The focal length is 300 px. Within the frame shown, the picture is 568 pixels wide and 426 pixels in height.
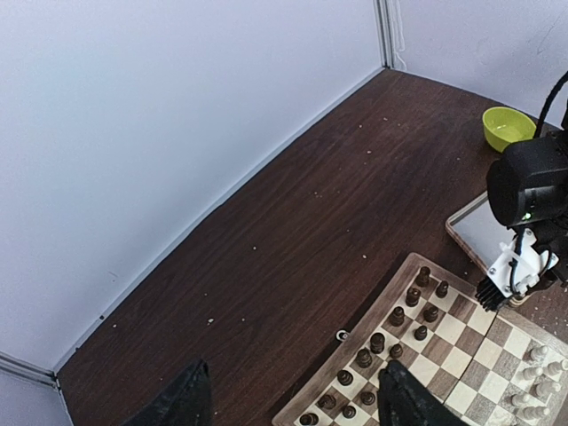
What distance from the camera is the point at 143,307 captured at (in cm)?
47.8

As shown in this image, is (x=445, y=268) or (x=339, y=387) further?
(x=445, y=268)

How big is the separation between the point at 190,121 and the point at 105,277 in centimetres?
33.2

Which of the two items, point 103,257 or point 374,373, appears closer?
point 374,373

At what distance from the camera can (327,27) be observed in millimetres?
577

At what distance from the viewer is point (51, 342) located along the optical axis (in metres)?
0.438

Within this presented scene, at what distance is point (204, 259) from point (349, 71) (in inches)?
22.39

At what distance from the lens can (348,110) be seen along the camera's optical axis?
0.647m

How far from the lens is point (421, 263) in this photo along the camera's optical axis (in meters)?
0.371

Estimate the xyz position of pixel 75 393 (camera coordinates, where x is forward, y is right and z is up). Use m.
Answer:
(0.400, -0.410, -0.325)

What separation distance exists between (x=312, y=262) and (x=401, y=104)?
0.431 metres

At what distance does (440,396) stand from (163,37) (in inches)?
24.10

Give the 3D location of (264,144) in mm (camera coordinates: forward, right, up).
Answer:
(618, -59, 164)

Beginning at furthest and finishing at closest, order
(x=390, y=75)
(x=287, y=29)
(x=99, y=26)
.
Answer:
(x=390, y=75) > (x=287, y=29) > (x=99, y=26)

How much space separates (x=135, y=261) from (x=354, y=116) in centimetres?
55.1

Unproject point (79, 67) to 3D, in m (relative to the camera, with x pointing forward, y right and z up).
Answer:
(0.309, -0.299, 0.218)

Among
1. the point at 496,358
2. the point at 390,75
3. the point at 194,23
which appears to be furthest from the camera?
the point at 390,75

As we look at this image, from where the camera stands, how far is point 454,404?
0.257 meters

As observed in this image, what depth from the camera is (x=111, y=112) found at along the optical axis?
0.377 metres

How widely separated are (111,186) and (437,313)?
20.17 inches

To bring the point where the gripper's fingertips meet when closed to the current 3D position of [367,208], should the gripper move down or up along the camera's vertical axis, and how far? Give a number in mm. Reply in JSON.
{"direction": "up", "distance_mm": 75}

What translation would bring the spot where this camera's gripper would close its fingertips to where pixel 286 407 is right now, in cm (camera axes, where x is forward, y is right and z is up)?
(21.6, -0.8, -16.8)

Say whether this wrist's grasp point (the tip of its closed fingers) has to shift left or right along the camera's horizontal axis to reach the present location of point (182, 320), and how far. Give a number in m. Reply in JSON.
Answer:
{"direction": "left", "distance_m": 0.178}

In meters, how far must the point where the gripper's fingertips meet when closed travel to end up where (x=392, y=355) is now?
0.267

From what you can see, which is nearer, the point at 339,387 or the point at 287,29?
the point at 339,387

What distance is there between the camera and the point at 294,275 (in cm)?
44.2

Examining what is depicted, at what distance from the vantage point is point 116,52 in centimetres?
33.7
